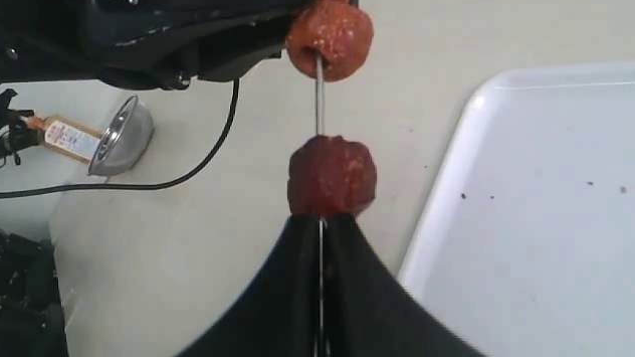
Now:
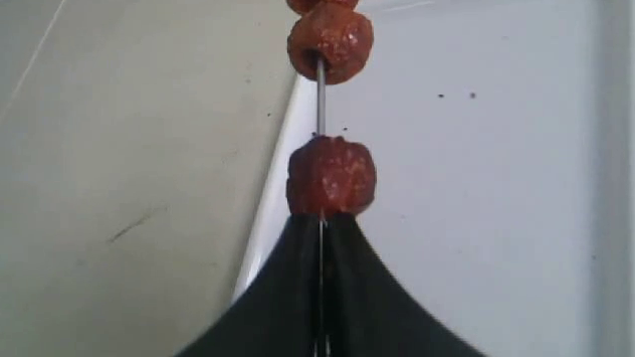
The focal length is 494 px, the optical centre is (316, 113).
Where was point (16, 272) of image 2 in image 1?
[232, 260]
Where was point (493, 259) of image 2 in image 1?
out of view
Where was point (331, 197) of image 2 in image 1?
moved
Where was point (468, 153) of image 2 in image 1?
[614, 256]
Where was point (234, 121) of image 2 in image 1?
[401, 170]
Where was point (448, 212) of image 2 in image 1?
[583, 312]
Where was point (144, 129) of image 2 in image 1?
hidden
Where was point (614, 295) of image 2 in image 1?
out of view
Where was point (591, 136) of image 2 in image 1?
out of view
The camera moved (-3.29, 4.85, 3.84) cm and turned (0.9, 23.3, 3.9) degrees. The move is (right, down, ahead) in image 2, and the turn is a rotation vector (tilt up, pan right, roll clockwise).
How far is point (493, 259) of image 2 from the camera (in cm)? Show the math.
In image 1: out of view, so can't triangulate
Depth: about 21.6 cm
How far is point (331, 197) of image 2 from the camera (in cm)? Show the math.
In image 1: it moved, so can't triangulate
Depth: about 10.7 cm
